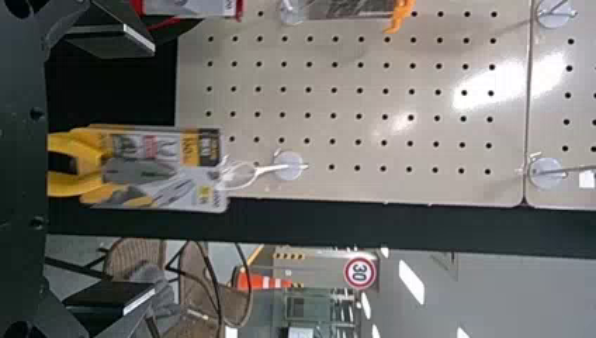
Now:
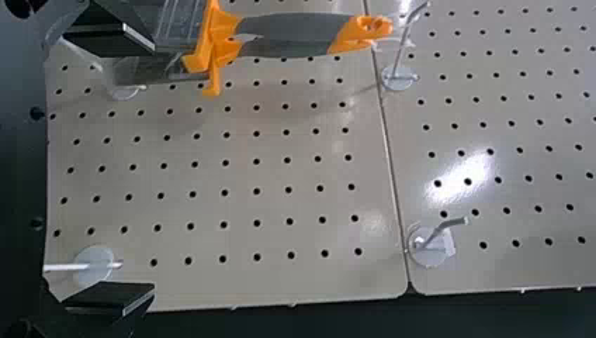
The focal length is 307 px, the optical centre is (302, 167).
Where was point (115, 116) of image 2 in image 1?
[288, 41]
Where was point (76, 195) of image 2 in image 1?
[266, 110]
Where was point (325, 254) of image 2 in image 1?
[461, 171]
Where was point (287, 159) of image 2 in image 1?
[438, 91]
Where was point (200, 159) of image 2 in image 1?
[364, 86]
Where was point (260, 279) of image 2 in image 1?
[411, 185]
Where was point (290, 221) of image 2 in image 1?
[436, 144]
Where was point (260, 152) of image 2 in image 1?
[415, 83]
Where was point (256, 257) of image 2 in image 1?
[408, 169]
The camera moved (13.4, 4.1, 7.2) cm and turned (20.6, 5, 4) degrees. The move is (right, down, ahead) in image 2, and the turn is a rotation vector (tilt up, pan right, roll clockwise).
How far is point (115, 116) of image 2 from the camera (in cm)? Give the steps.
Same point in image 1: (288, 41)
Lens distortion: small
Corrected for the turn = (288, 41) rotated by (-20.6, -5, -4) degrees = (258, 159)
Parallax in x = 258 - 115 = 143 px
Pixels from centre = 258 - 302 = -44 px
Depth = (focal length * move right - pixels from centre * move ahead) / parallax = (307 * 13.4 - (-44) * 7.2) / 143 = (4113.8 - (-316.8)) / 143 = 4430.6 / 143 = 31.0 cm
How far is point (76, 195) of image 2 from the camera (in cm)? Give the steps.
Same point in image 1: (266, 110)
Lens distortion: small
Corrected for the turn = (266, 110) rotated by (-20.6, -5, -4) degrees = (238, 225)
Parallax in x = 238 - 76 = 162 px
Pixels from centre = 238 - 302 = -64 px
Depth = (focal length * move right - pixels from centre * move ahead) / parallax = (307 * 13.4 - (-64) * 7.2) / 162 = (4113.8 - (-460.8)) / 162 = 4574.6 / 162 = 28.2 cm
